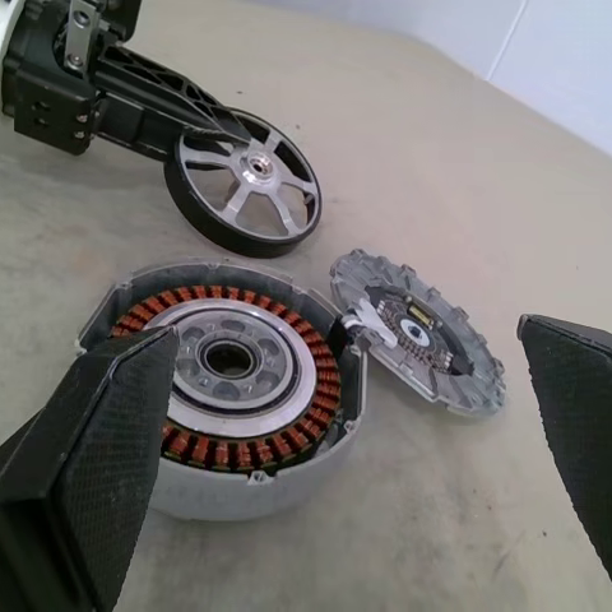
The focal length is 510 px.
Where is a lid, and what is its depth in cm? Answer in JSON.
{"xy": [420, 347], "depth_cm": 17.7}
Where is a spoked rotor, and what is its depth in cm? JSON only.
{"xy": [247, 191], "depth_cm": 20.3}
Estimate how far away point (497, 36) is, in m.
0.718
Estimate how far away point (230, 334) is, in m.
0.147
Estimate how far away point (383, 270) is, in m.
0.197
